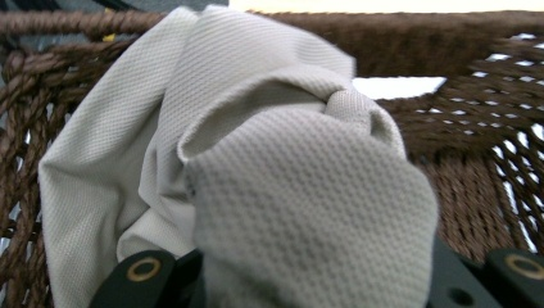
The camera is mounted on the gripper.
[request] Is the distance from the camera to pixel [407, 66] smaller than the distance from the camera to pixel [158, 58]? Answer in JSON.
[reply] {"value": false}
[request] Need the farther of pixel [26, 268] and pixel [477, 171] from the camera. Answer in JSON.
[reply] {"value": "pixel [477, 171]"}
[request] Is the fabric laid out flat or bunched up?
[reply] Bunched up.
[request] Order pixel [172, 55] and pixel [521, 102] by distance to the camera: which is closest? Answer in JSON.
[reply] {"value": "pixel [172, 55]"}
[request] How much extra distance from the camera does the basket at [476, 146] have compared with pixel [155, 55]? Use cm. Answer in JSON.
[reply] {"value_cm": 11.4}
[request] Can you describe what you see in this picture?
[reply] A crumpled, pale textured cloth is up close between dark gripper fingers, with a brown woven basket behind it.
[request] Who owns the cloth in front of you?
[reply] I can't tell from the photo.
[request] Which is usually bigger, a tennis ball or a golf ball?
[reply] A tennis ball is bigger than a golf ball.
